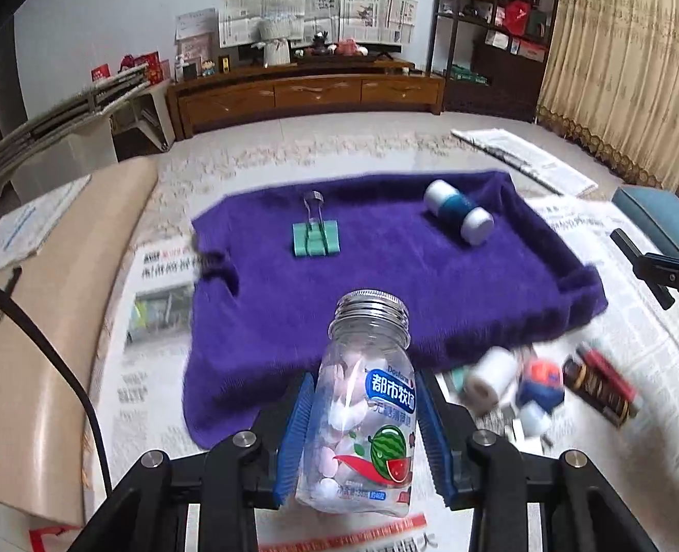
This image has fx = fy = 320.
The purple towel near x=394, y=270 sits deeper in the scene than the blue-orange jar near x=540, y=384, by 99mm.
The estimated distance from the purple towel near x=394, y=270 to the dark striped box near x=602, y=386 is 212mm.
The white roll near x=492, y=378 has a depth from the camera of 176mm.
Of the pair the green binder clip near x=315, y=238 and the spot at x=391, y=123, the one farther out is the spot at x=391, y=123.
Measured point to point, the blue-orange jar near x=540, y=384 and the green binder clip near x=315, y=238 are 224mm apart.
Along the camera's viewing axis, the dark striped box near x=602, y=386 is 179mm out.
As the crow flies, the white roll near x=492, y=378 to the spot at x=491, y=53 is 2757mm.
